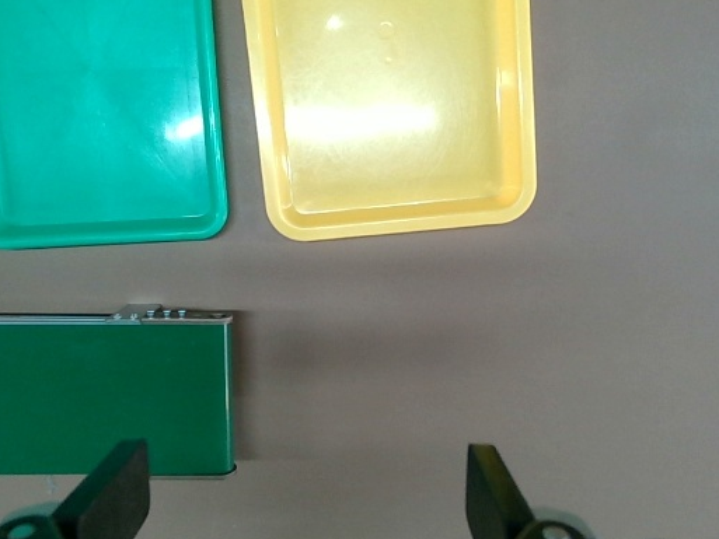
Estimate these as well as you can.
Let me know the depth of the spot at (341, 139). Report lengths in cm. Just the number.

54.0

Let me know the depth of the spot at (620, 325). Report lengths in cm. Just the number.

58.5

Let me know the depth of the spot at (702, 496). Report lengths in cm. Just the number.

62.2

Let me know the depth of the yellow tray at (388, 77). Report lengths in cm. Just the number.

53.2

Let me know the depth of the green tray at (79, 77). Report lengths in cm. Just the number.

52.1

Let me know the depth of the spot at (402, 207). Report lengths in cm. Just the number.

55.1

